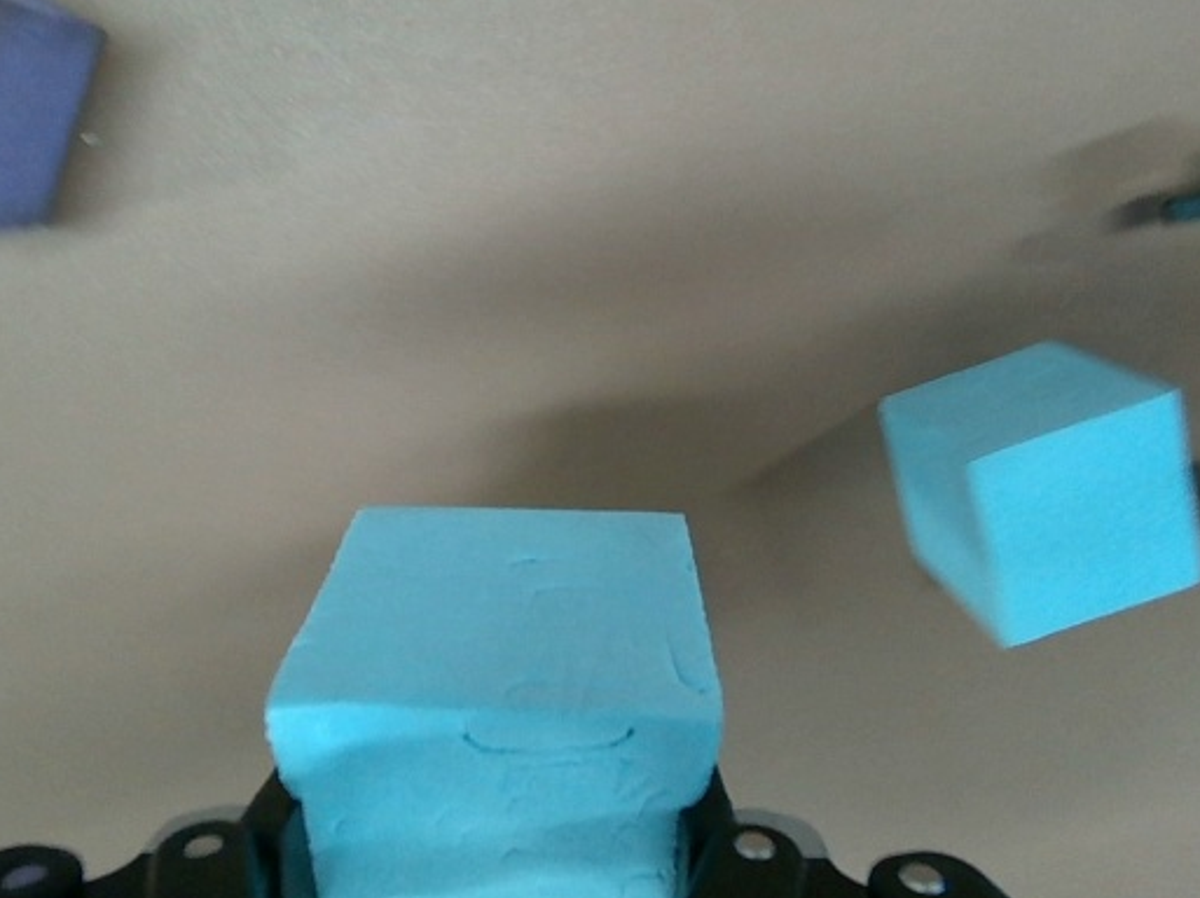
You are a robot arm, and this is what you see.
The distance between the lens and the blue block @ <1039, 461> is 0.237 meters.
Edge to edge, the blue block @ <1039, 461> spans 0.091 meters.
